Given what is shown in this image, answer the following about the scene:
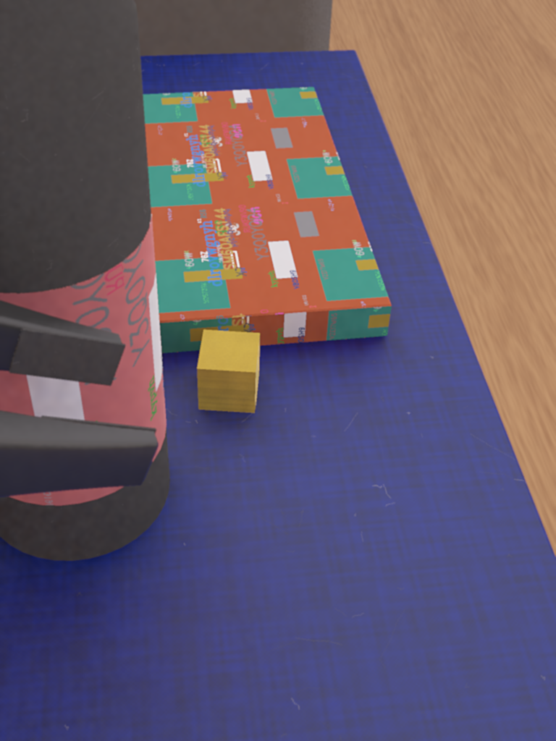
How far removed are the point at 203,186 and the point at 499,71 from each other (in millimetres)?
1755

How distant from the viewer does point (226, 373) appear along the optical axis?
490mm

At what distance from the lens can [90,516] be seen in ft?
1.382

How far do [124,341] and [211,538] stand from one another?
0.123 metres

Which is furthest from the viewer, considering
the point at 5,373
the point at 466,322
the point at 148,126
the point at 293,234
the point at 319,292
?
the point at 466,322

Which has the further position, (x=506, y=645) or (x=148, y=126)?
(x=148, y=126)

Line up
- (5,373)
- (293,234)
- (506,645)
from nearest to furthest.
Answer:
(5,373) < (506,645) < (293,234)

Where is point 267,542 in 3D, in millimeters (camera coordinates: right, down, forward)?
(-5, 79, 450)

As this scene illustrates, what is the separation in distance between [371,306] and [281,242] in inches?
2.90

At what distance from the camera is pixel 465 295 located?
5.310 feet

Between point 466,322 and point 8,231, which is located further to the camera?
point 466,322

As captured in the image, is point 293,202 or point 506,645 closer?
point 506,645

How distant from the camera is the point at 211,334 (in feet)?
1.664

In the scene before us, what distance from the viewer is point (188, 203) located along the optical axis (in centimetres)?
60.1

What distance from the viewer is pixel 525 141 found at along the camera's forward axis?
77.83 inches

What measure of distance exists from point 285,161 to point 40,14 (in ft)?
1.214

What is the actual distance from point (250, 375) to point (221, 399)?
0.024 metres

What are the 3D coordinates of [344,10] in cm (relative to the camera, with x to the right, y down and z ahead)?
(16.3, -87.9, 239.2)

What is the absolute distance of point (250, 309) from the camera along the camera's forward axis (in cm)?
53.2

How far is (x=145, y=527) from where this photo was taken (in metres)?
0.451

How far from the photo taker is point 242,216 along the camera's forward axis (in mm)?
593

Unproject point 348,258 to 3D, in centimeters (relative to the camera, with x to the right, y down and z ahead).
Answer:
(4.1, -6.5, 56.7)

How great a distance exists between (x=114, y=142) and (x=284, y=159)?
0.337m
